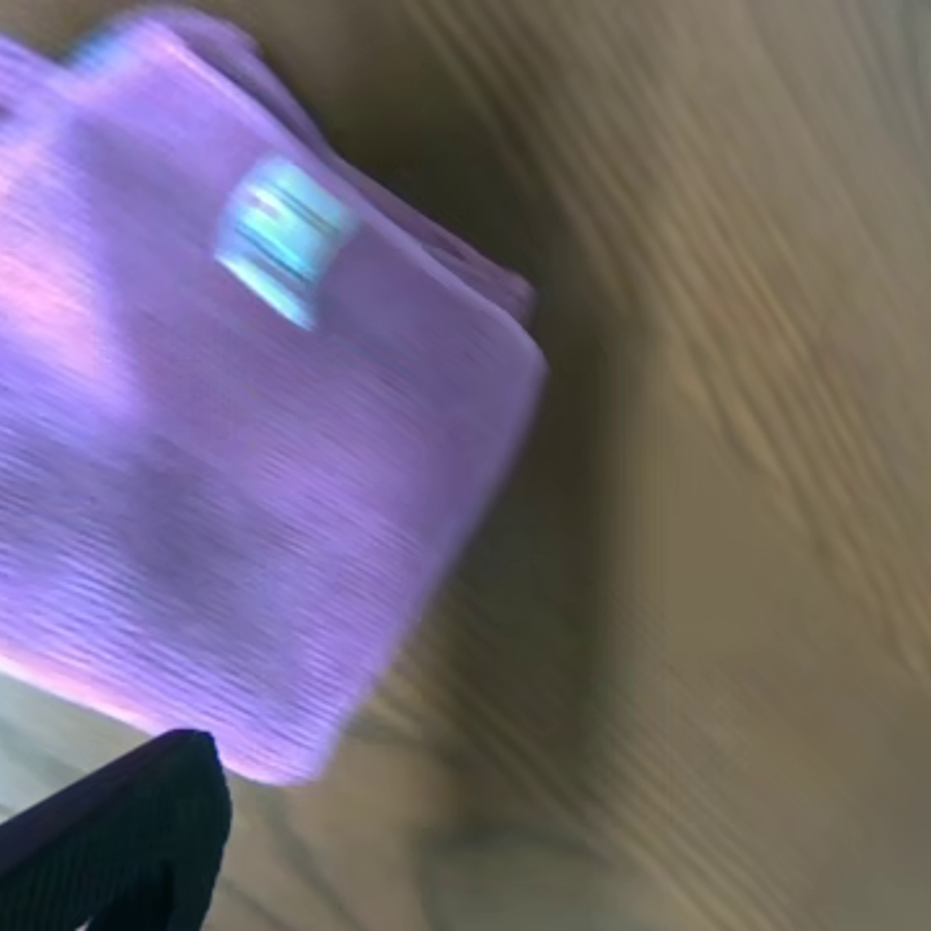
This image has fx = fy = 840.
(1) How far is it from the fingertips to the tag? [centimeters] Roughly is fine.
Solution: 15 cm
